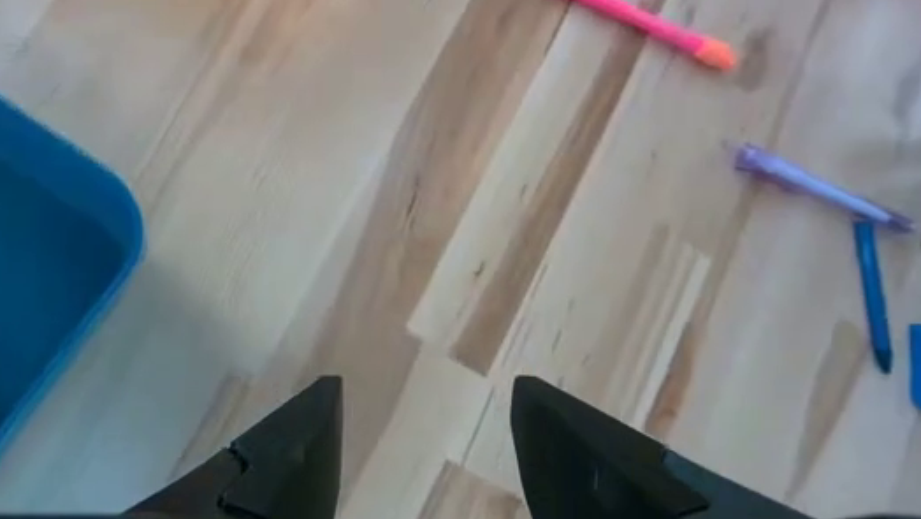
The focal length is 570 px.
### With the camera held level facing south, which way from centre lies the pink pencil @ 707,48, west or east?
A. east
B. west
B. west

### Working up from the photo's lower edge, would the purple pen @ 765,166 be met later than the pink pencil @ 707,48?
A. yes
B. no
B. no

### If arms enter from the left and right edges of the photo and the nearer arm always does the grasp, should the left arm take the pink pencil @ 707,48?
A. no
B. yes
A. no

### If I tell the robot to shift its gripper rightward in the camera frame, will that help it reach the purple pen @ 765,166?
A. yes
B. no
A. yes

